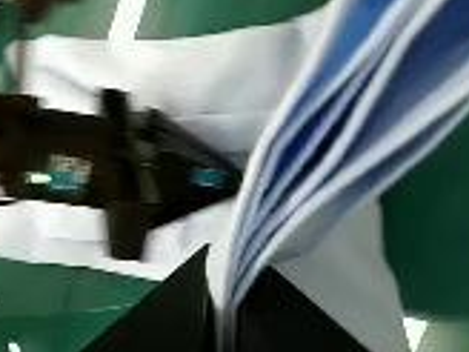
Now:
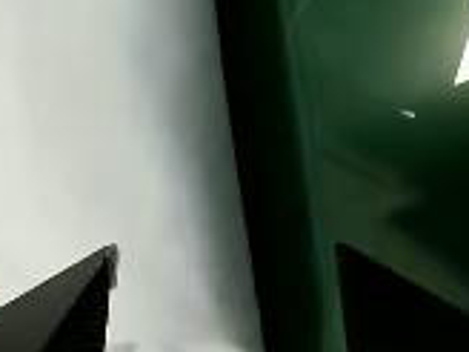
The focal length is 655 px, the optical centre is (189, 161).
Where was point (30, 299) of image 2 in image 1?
on the gripper
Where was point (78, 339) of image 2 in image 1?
on the gripper
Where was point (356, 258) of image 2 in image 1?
on the gripper
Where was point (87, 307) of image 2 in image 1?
on the gripper
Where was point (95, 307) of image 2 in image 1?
on the gripper
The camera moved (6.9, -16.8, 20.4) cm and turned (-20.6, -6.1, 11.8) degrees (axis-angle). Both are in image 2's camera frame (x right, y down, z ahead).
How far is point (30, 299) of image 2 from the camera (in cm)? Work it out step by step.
Match in image 1: it moves with the camera, so can't triangulate
Depth ≈ 13.2 cm
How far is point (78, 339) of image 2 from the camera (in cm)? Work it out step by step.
Match in image 1: it moves with the camera, so can't triangulate
Depth ≈ 13.9 cm
